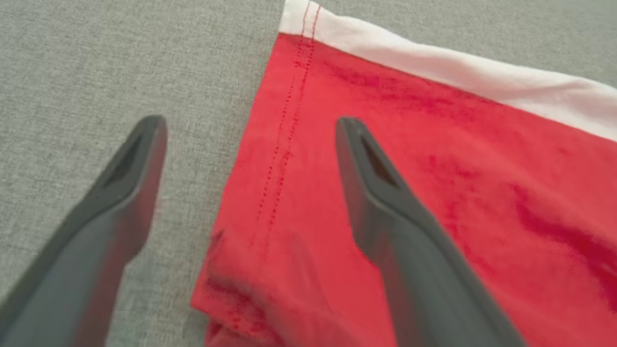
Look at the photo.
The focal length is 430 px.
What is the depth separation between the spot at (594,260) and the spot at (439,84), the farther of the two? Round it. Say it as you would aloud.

three centimetres

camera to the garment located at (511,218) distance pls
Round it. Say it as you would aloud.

nineteen centimetres

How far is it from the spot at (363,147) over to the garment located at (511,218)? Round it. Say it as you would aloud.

eleven centimetres

